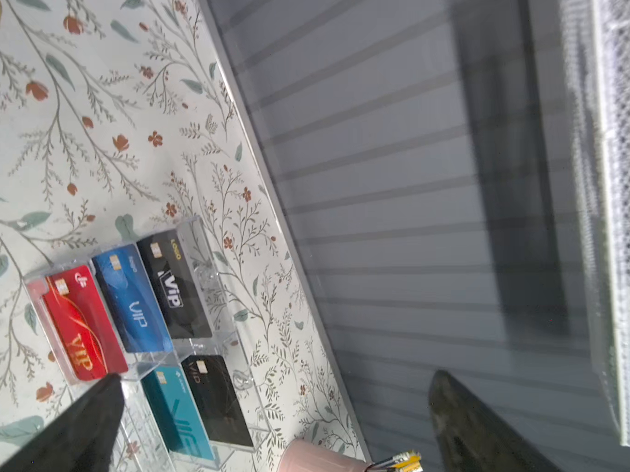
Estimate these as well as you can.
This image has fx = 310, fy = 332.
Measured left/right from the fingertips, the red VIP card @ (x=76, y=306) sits fifteen centimetres left.
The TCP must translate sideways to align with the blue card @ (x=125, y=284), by twelve centimetres left.
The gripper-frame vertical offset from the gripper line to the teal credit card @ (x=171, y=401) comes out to sixteen centimetres down.
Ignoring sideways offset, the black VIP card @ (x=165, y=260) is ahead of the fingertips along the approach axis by fourteen centimetres.
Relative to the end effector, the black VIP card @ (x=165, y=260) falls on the left.
